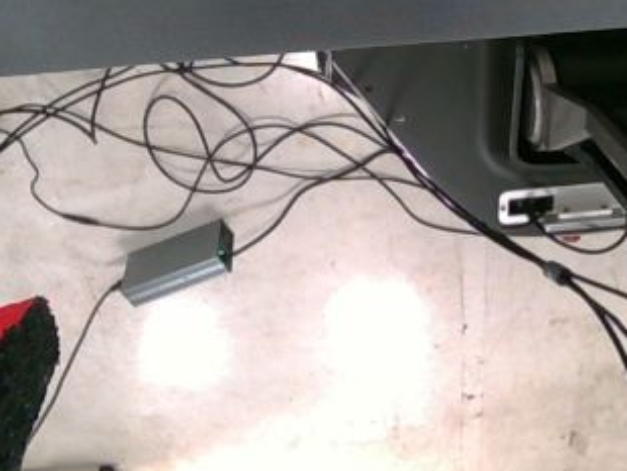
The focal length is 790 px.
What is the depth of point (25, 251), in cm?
147.0
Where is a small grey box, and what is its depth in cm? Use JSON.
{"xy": [178, 261], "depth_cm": 140.7}
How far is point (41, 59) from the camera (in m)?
0.226
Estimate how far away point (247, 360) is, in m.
1.690
